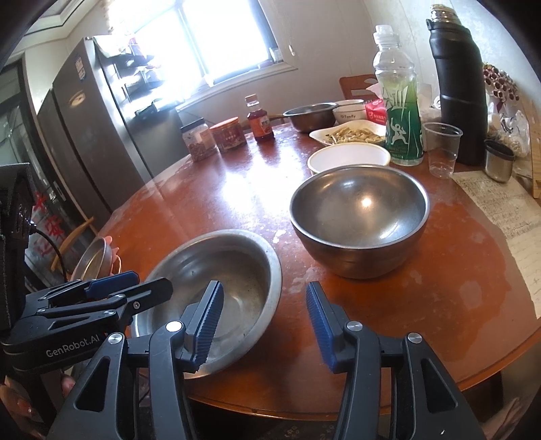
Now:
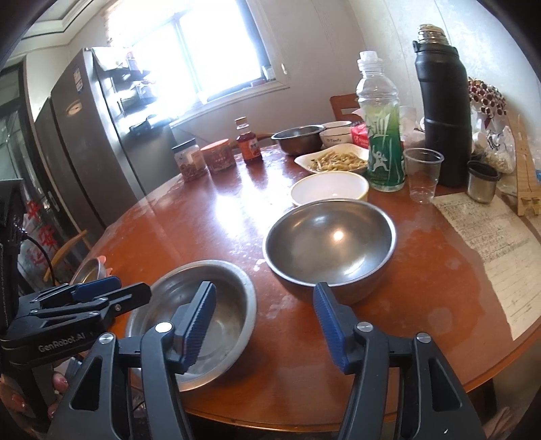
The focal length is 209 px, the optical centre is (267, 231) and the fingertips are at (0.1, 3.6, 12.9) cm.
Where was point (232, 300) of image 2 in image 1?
[251, 272]
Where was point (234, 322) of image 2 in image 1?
[254, 297]
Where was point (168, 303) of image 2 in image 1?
[180, 279]
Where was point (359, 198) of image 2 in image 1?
[384, 166]
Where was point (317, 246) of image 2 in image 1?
[345, 213]
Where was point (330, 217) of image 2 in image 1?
[358, 181]
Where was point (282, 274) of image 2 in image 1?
[312, 237]
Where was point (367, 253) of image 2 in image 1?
[399, 219]
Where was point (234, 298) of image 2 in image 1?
[253, 270]
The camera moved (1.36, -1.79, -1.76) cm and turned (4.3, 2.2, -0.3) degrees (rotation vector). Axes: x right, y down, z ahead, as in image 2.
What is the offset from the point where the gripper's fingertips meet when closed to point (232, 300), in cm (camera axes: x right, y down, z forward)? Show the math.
Same point in image 1: (251, 272)
Lens distortion: too large to triangulate
Depth by eye ≈ 20.7 cm
Right of the camera ≈ -3.6 cm
Down from the camera ≈ 7.1 cm
Offset = (right, down, depth) - fingertips = (-3.6, 7.1, 20.7) - (0.1, 3.6, 12.9) = (-3.7, 3.5, 7.8) cm
Would closing now pinch that exact spot? no
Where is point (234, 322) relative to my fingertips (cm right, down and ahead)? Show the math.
Same point in image 1: (254, 297)
Lens distortion: too large to triangulate
Depth by eye ≈ 19.9 cm
Right of the camera ≈ -3.4 cm
Down from the camera ≈ 9.3 cm
Offset = (right, down, depth) - fingertips = (-3.4, 9.3, 19.9) - (0.1, 3.6, 12.9) = (-3.5, 5.7, 7.0) cm
Would closing now pinch that exact spot? no
